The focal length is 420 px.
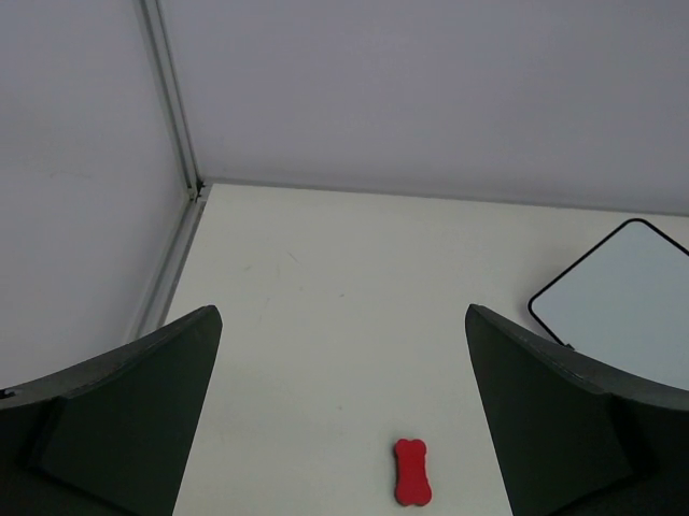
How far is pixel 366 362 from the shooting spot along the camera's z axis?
1.972ft

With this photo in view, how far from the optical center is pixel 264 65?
69.4 centimetres

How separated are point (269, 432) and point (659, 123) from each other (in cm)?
84.4

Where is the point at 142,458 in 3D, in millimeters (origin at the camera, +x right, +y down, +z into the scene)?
(-46, 44, 94)

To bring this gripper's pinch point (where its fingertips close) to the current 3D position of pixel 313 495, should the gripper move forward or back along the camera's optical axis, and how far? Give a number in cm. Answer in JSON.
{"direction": "forward", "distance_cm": 33.8}

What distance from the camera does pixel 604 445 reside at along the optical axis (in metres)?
0.07

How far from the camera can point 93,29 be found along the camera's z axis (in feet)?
1.63

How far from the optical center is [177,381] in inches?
4.39

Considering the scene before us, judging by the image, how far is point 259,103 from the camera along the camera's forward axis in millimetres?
745

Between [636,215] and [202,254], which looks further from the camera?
[636,215]

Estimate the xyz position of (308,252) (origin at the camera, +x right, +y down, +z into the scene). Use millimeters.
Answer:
(-67, -22, 732)

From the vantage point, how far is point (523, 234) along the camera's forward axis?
79.1 cm

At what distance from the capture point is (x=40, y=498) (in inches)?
2.63

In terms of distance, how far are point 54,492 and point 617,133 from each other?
0.94 metres

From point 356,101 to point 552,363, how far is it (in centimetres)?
71.7

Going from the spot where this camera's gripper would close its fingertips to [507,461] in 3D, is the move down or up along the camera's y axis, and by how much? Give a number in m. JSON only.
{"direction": "down", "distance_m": 0.036}

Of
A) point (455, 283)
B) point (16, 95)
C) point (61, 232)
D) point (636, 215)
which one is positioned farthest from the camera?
point (636, 215)

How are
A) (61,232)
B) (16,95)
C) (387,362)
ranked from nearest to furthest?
1. (16,95)
2. (61,232)
3. (387,362)

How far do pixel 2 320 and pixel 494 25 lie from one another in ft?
2.40

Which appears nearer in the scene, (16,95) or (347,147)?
(16,95)

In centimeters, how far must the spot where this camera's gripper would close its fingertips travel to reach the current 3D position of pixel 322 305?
51.5

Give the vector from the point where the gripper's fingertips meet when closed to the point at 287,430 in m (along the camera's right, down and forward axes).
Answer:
(-0.073, 0.193, 0.385)

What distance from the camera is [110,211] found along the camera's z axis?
56.1 centimetres

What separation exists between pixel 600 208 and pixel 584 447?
3.203 ft

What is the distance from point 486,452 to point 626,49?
25.67 inches

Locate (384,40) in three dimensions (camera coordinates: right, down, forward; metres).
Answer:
(0.060, -0.354, 0.660)

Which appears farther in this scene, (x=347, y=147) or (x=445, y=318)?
(x=347, y=147)
